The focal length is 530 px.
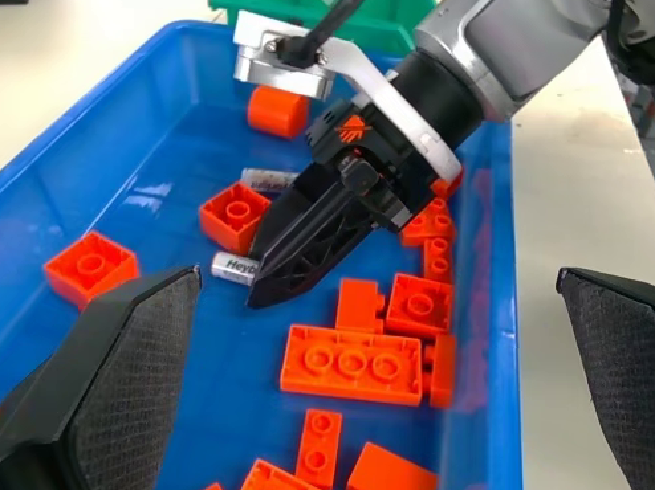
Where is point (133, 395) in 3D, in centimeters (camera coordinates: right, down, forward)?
(-2.7, 2.1, 7.2)

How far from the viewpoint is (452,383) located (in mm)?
215

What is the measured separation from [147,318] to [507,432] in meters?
0.125

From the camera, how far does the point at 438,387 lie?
21.4 centimetres

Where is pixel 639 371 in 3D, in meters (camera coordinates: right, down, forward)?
(0.045, 0.019, 0.075)

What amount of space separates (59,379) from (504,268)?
0.179 m

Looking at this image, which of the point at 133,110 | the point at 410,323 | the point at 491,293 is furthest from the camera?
the point at 133,110

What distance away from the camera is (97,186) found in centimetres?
28.7

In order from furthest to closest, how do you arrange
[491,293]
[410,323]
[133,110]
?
[133,110], [410,323], [491,293]

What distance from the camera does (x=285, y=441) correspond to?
8.26 inches

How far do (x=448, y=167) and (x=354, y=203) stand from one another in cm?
4.2

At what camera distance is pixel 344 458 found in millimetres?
205

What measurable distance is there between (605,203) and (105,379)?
35.2 centimetres

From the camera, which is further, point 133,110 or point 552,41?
point 133,110

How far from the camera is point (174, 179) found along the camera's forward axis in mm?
319

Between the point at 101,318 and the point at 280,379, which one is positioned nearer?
the point at 101,318

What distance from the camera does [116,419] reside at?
0.220 feet

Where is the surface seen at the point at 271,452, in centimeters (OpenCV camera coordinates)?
(-2.2, 8.2, 20.7)

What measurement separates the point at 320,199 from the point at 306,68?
0.197ft

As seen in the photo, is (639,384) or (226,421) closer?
(639,384)

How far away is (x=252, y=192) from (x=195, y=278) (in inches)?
7.28

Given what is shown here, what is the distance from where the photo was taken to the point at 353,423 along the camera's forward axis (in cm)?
21.6

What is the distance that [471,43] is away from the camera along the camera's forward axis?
0.214 meters
